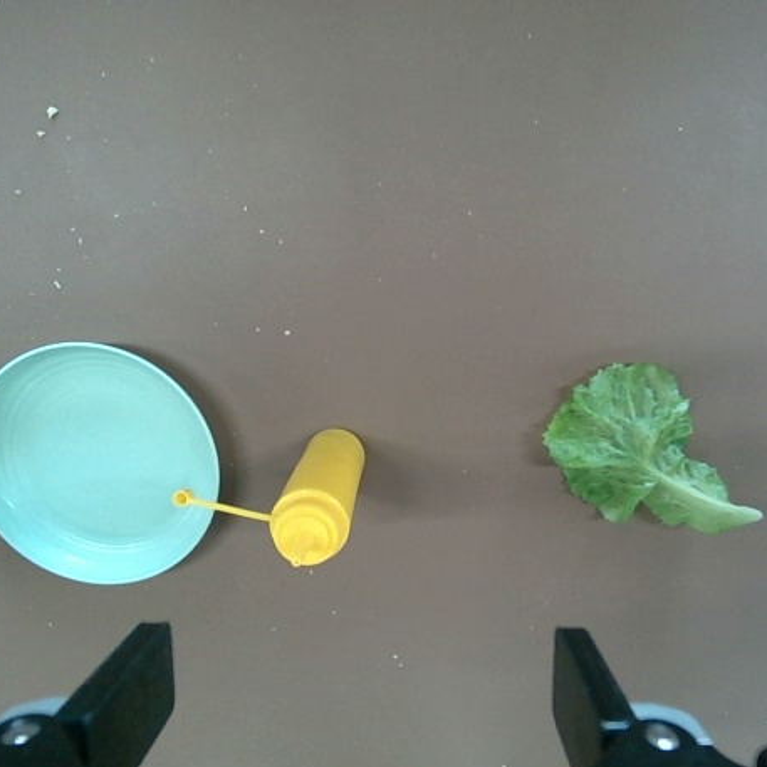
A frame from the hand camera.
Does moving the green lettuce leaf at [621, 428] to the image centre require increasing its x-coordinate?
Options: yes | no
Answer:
no
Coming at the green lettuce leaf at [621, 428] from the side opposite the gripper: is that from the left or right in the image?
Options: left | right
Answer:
right
